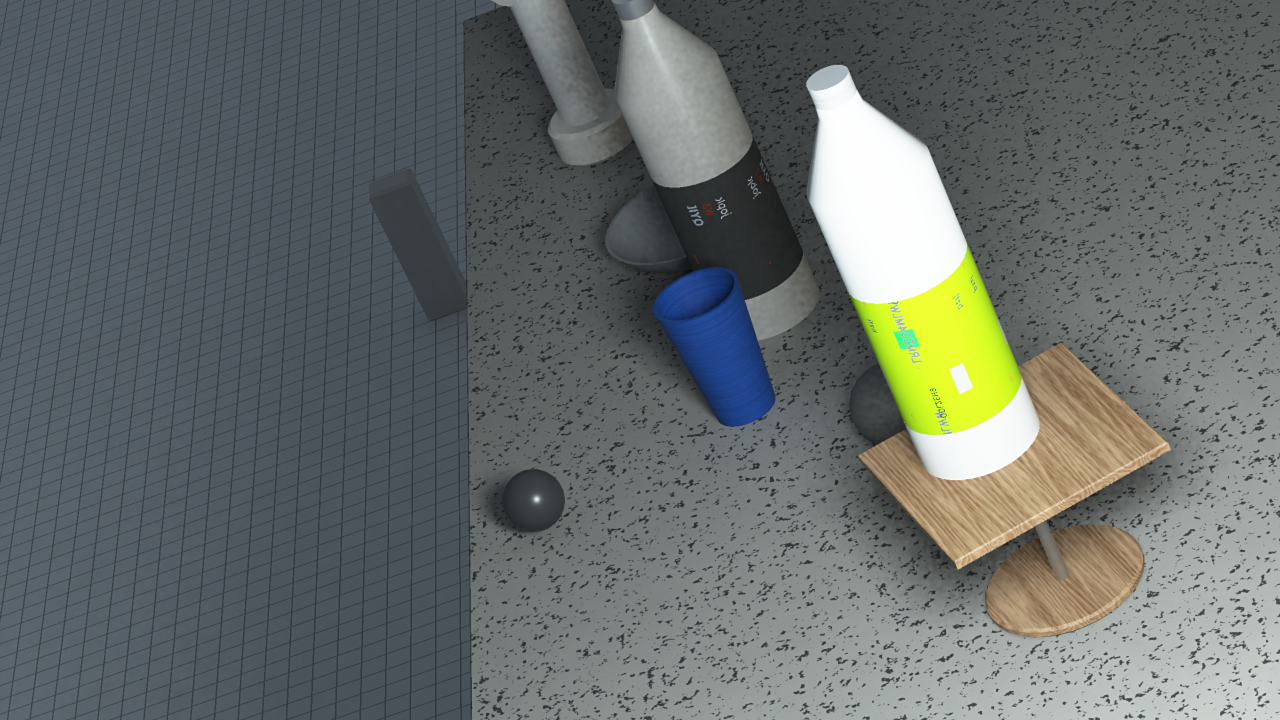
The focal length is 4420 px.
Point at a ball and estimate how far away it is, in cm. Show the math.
Location: (533, 500)
Opposite edges: (502, 500), (564, 500)
Apparent size = 564 - 502 = 62 px
Real size ≈ 4.8 cm
Distance from the camera = focal length × real size / apparent size = 4420 × 4.8 / 62 = 342.2 cm
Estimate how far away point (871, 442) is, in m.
3.352
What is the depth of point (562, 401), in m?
3.608
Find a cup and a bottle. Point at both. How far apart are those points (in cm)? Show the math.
Cup: at (717, 343), depth ≈ 342.5 cm
Bottle: at (709, 166), depth ≈ 348.3 cm
Difference across the image ≈ 14.0 cm
Depth difference = 348.3 - 342.5 = 5.8 cm
Total distance = √(difference across the image² + depth difference²) = √(14.0² + 5.8²) = 15.2 cm
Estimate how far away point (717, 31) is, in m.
4.036
